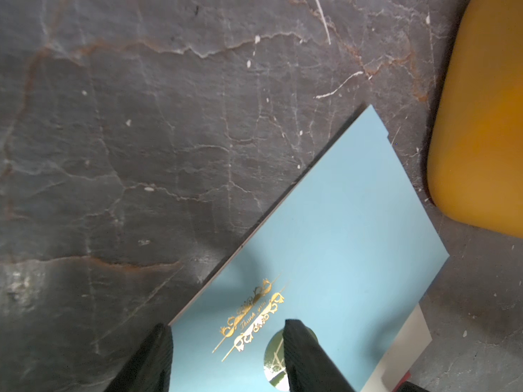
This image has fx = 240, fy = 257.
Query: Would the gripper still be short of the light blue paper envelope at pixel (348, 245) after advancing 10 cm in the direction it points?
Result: no
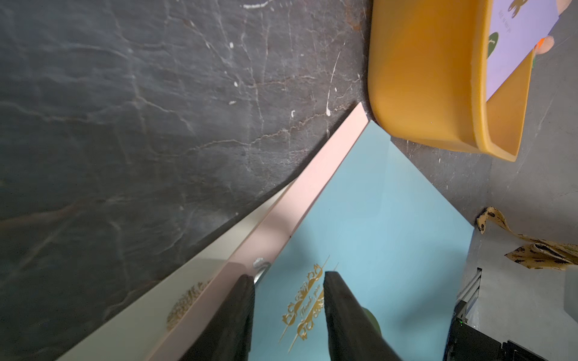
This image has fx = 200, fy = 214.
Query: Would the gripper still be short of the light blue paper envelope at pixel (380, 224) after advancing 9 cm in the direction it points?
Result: no
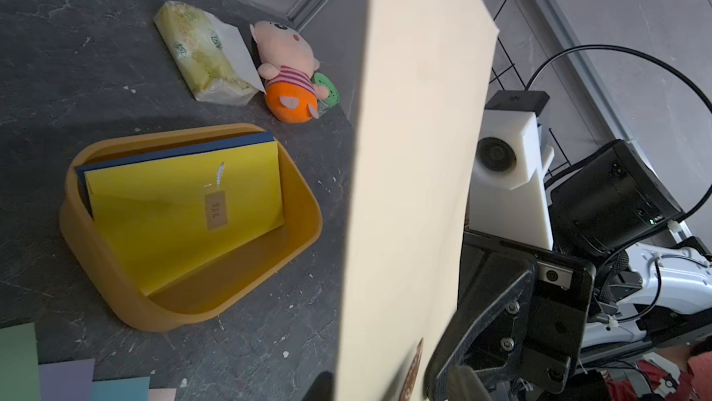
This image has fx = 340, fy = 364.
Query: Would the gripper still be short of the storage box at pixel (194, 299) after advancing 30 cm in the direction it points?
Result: no
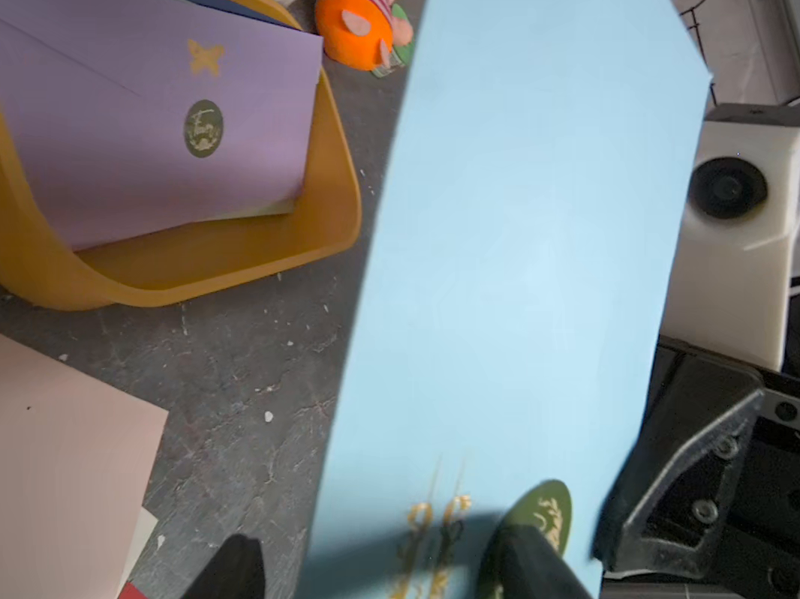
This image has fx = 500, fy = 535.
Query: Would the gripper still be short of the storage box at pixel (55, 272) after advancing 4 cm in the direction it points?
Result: yes
